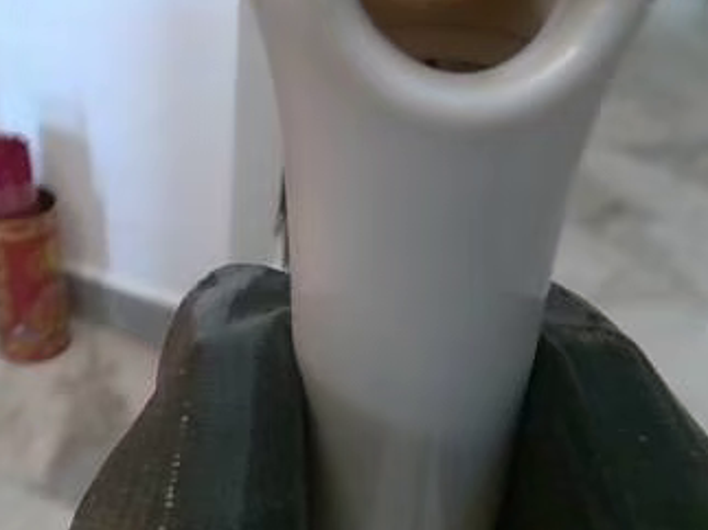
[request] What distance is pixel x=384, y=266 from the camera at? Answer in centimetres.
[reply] Roughly 6.5 centimetres
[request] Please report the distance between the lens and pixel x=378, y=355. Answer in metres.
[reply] Roughly 0.069 metres
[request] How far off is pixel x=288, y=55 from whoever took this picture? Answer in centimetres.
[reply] Roughly 5.9 centimetres
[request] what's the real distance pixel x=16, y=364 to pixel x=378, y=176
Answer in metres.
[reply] Roughly 1.197 metres
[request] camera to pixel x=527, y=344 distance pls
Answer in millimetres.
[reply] Roughly 71 millimetres
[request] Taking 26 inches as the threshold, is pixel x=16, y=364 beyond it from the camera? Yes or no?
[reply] Yes
